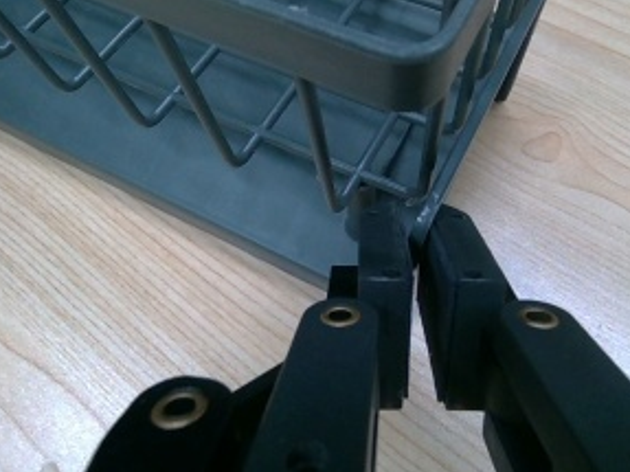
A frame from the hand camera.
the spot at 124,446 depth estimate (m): 0.054
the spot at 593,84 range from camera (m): 0.167
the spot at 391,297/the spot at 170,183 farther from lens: spot at 170,183
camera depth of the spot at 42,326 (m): 0.156
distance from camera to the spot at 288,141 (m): 0.142
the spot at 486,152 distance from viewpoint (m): 0.161
